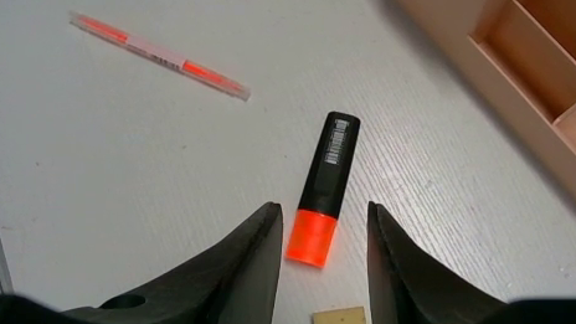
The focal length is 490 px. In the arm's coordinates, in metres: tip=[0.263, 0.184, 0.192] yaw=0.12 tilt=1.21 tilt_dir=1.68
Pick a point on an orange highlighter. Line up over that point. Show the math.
Orange highlighter: pixel (314, 221)
Where the gripper would land: (327, 273)
Offset right in the picture ≈ -0.009 m
Offset up in the picture ≈ 0.031 m
Picture right, in the arm's axes = (cos(yaw), sin(yaw)) = (cos(0.12), sin(0.12)) = (0.993, 0.120)
Picture up, in the arm's axes = (-sin(yaw), cos(yaw)) = (-0.120, 0.993)
Move = offset right × picture right + offset up × picture up = -0.009 × (0.993, 0.120) + 0.031 × (-0.120, 0.993) = (-0.013, 0.030) m
New position = tip + move = (0.263, 0.184) + (-0.013, 0.030) = (0.250, 0.214) m
Length of the move = √((-0.013)² + 0.030²) = 0.033 m
Lined up to begin with (within 0.02 m)? 0.033 ≥ 0.02, so no
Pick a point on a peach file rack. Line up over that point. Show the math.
Peach file rack: pixel (551, 14)
Where the gripper would land: (327, 273)
Offset right in the picture ≈ 0.149 m
Offset up in the picture ≈ 0.169 m
Picture right, in the arm's axes = (cos(yaw), sin(yaw)) = (cos(0.12), sin(0.12)) = (0.993, 0.120)
Picture up, in the arm's axes = (-sin(yaw), cos(yaw)) = (-0.120, 0.993)
Move = offset right × picture right + offset up × picture up = 0.149 × (0.993, 0.120) + 0.169 × (-0.120, 0.993) = (0.128, 0.186) m
New position = tip + move = (0.263, 0.184) + (0.128, 0.186) = (0.391, 0.370) m
Length of the move = √(0.128² + 0.186²) = 0.226 m
Lined up to begin with (within 0.02 m)? 0.226 ≥ 0.02, so no
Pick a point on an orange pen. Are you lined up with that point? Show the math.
Orange pen: pixel (154, 54)
Where the gripper would land: (327, 273)
Offset right in the picture ≈ -0.130 m
Offset up in the picture ≈ 0.157 m
Picture right, in the arm's axes = (cos(yaw), sin(yaw)) = (cos(0.12), sin(0.12)) = (0.993, 0.120)
Picture up, in the arm's axes = (-sin(yaw), cos(yaw)) = (-0.120, 0.993)
Move = offset right × picture right + offset up × picture up = -0.130 × (0.993, 0.120) + 0.157 × (-0.120, 0.993) = (-0.148, 0.140) m
New position = tip + move = (0.263, 0.184) + (-0.148, 0.140) = (0.115, 0.324) m
Length of the move = √((-0.148)² + 0.140²) = 0.204 m
Lined up (within 0.02 m)? 0.204 ≥ 0.02, so no
